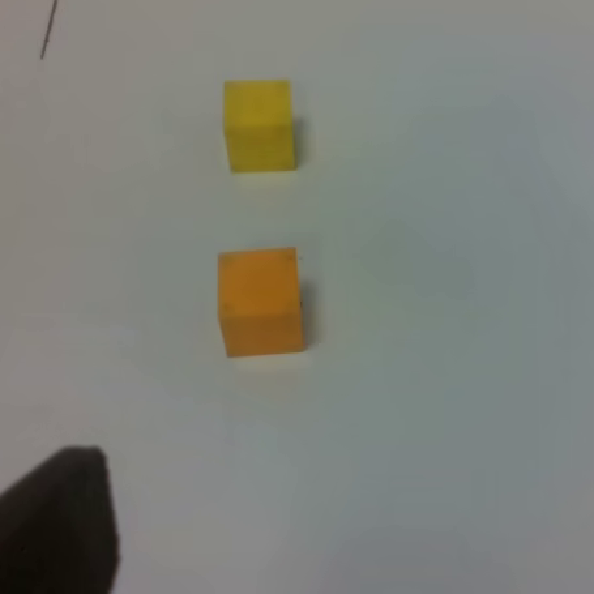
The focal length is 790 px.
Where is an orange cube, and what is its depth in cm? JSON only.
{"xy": [259, 300], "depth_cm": 38.3}
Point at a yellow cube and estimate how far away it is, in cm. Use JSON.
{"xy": [259, 124], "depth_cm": 46.1}
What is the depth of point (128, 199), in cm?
48.1
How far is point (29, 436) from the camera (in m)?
0.381
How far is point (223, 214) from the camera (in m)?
0.476
